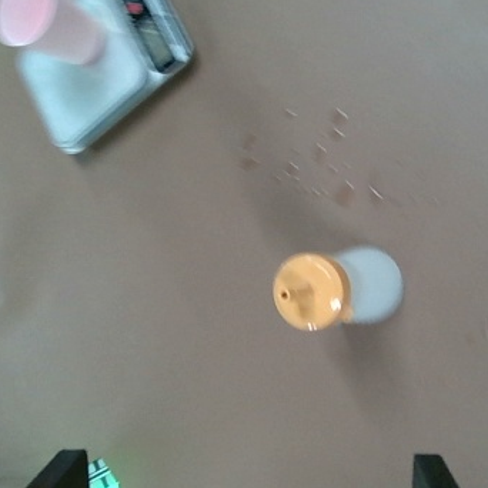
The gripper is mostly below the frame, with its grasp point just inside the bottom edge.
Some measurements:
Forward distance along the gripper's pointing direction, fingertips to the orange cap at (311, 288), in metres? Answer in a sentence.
The approach depth from the fingertips to the orange cap at (311, 288) is about 0.224 metres.
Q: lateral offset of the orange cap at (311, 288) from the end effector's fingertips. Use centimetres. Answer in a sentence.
Compared with the fingertips, the orange cap at (311, 288) sits off to the side by 2.7 centimetres to the right.
